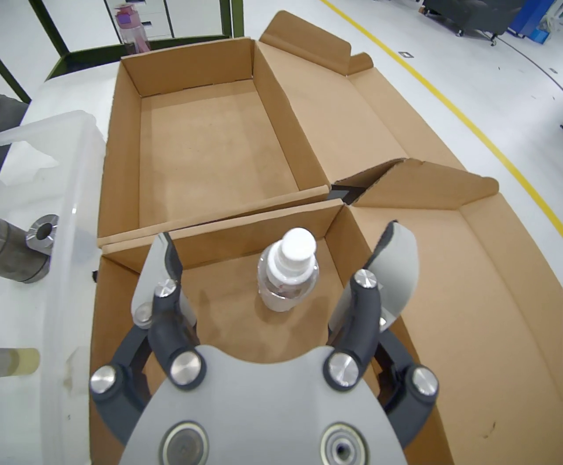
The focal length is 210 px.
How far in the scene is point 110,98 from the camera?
367 mm

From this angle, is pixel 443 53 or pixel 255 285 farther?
pixel 443 53

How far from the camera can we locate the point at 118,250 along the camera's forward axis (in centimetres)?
16.7

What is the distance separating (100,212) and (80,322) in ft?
0.304

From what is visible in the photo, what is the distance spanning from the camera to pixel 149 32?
1.380 m

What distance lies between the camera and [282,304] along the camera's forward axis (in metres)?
0.159

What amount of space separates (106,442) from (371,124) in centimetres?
46.5

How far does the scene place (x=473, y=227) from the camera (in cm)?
26.5

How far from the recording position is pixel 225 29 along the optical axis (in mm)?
778

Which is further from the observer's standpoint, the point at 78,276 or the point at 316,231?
the point at 316,231

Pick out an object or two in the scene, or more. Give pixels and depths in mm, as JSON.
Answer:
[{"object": "white cap", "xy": [288, 275], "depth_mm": 108}]

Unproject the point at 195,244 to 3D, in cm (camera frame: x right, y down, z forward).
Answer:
(-7.2, 1.8, 18.9)

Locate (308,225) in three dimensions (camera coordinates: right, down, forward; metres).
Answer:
(0.033, 0.001, 0.210)

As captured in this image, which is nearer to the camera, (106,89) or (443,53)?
(106,89)

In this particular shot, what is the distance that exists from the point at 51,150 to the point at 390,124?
1.580 feet

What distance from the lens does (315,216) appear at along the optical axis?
0.645ft

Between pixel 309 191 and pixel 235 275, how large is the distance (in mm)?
118

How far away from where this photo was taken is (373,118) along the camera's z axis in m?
0.357
